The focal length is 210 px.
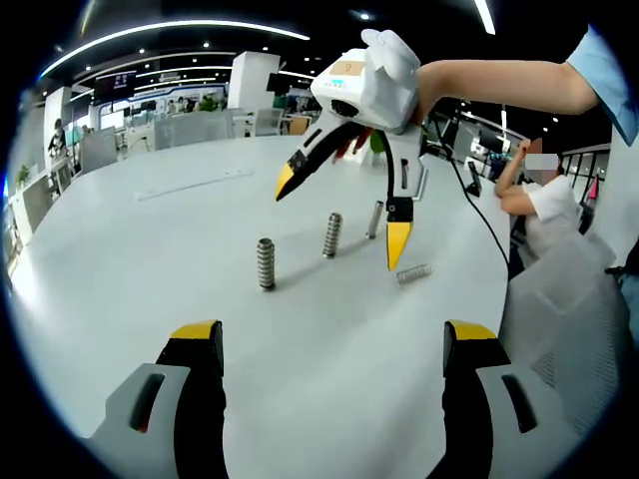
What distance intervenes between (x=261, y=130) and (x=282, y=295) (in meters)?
3.197

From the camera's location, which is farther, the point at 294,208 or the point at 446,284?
the point at 294,208

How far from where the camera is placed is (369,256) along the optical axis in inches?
10.69

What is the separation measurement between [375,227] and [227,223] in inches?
8.67

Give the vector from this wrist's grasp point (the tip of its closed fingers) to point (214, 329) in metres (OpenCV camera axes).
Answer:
(-0.061, -0.010, -0.027)

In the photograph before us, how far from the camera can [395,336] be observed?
0.566ft

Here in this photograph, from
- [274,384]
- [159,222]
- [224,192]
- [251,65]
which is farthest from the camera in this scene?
[251,65]

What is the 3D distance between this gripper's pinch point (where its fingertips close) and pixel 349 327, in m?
0.070

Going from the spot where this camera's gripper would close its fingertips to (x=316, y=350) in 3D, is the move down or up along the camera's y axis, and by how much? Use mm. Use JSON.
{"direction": "down", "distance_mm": 37}

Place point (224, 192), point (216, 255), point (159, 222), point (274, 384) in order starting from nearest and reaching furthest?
point (274, 384), point (216, 255), point (159, 222), point (224, 192)

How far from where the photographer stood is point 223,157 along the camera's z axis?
60.4 cm

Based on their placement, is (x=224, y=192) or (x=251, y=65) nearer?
(x=224, y=192)

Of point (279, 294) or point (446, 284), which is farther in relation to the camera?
point (446, 284)

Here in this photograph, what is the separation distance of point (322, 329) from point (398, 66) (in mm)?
215

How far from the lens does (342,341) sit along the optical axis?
164 mm

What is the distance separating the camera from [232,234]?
0.886ft

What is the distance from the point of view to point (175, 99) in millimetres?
3535

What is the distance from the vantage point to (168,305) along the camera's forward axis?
155mm

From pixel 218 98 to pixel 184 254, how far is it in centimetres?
607.7

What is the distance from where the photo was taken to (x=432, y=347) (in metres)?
0.162

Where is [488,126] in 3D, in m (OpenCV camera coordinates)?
(4.497, -2.999, 4.039)

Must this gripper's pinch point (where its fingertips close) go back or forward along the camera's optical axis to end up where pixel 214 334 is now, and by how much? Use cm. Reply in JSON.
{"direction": "back", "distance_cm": 3.2}

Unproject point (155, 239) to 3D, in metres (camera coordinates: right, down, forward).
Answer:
(-0.244, 0.009, 0.227)

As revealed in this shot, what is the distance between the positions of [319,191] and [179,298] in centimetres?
34.0

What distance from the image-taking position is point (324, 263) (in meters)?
0.249

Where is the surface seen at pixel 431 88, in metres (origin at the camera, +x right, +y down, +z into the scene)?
(0.106, -0.147, 0.157)

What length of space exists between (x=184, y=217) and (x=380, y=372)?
0.343m
